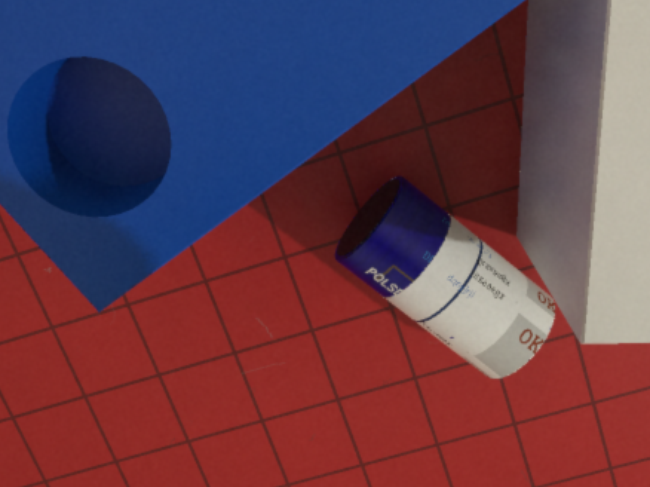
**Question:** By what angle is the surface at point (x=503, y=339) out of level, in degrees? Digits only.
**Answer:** 1

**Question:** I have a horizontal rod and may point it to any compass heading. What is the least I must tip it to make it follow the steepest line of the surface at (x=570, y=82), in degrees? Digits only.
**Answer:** 90

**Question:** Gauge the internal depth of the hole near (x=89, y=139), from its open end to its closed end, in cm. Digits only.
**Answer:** 1.9

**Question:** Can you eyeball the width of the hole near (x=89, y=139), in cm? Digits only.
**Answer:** 2.9

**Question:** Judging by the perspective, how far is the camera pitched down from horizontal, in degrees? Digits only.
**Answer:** 69

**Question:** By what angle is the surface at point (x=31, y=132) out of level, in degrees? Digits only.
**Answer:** 90

